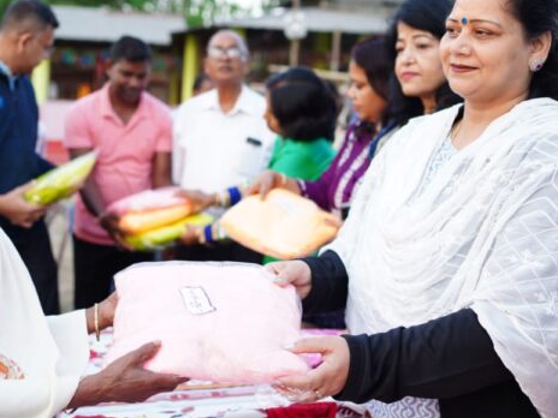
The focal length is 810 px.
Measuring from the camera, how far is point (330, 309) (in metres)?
2.37

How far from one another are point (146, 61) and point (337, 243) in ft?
9.83

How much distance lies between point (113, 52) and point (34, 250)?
146 cm

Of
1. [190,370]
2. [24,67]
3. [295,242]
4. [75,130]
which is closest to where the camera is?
[190,370]

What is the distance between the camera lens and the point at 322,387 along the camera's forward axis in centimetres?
181

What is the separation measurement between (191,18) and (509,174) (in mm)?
25861

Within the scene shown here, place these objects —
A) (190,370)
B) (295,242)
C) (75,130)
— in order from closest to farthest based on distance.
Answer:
(190,370) < (295,242) < (75,130)

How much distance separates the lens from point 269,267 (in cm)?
228

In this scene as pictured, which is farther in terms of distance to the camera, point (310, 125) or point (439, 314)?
point (310, 125)

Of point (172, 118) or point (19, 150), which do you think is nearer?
point (19, 150)

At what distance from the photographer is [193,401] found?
2.70 metres

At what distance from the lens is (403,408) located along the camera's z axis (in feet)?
7.12

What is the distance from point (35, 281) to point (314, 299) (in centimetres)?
255

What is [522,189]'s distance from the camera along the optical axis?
1897 millimetres

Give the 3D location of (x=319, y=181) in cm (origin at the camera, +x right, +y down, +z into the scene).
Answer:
(19, -13, 396)

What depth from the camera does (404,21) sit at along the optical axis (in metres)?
3.02

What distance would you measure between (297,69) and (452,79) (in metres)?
2.76

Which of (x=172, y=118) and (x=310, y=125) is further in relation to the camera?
(x=172, y=118)

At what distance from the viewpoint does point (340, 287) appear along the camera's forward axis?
239 cm

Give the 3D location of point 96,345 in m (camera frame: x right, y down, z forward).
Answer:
(-0.69, 0.52, 3.05)

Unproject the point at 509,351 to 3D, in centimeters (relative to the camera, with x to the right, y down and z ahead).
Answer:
(50, 31, 183)

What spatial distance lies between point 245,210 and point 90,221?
5.83 ft

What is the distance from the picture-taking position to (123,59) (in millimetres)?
5091
